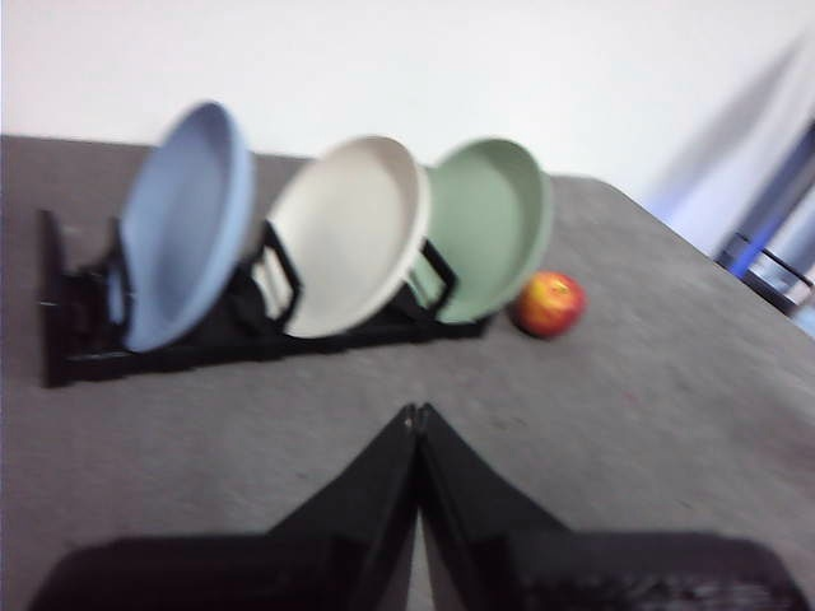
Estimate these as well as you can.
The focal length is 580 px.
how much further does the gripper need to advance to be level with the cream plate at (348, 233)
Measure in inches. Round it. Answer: 16 inches more.
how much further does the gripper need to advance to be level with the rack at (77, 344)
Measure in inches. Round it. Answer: 11 inches more.
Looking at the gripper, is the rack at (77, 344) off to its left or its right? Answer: Left for the rack at (77, 344).
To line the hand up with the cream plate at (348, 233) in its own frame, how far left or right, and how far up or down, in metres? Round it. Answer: Go 0.06 metres left and 0.05 metres down.
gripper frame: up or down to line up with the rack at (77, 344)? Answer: The gripper should go down.
